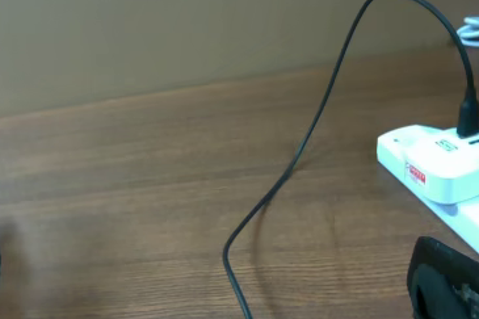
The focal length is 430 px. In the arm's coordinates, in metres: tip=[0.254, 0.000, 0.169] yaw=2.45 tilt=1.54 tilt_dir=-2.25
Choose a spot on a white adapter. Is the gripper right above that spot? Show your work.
White adapter: pixel (454, 167)
Where the gripper would land: below the image
Gap right in the image ≈ 0.149 m
Gap up in the image ≈ 0.171 m
Image right, in the arm's axes = (cos(yaw), sin(yaw)) = (cos(2.45), sin(2.45)) = (-0.770, 0.638)
Image up, in the arm's axes = (-sin(yaw), cos(yaw)) = (-0.638, -0.770)
Move = gap right × image right + gap up × image up = 0.149 × (-0.770, 0.638) + 0.171 × (-0.638, -0.770) = (-0.224, -0.037) m
Target = tip + move = (0.254, 0.000) + (-0.224, -0.037) = (0.030, -0.037) m
Distance to move = √((-0.224)² + (-0.037)²) = 0.227 m
Lined up (within 0.02 m)? 0.227 ≥ 0.02, so no
